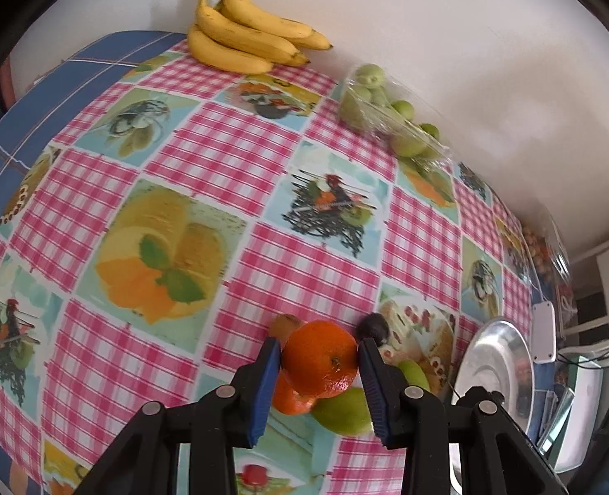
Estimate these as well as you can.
Q1. The brown kiwi at <285, 325> is how far from the camera, in centimeters? Answer in JSON.
A1. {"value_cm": 16.7}

Q2. The dark plum at <374, 327> is how far from the camera, in centimeters? Answer in JSON.
A2. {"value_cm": 18.7}

Q3. The green fruit at <345, 412> is how far from the camera, in centimeters? Answer in JSON.
A3. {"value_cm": 14.5}

Q4. Pixel <505, 142> is how far from the camera, in centimeters? Answer in JSON.
A4. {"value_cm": 34.7}

Q5. The orange tangerine at <319, 360> is how far from the camera, in centimeters? Answer in JSON.
A5. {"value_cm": 10.2}

Q6. Pixel <366, 161> is how far from the camera, in centimeters? Answer in JSON.
A6. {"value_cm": 29.2}

Q7. I need to know: is pixel <119, 297> over 8 cm from the camera? Answer in JSON.
A7. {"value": true}

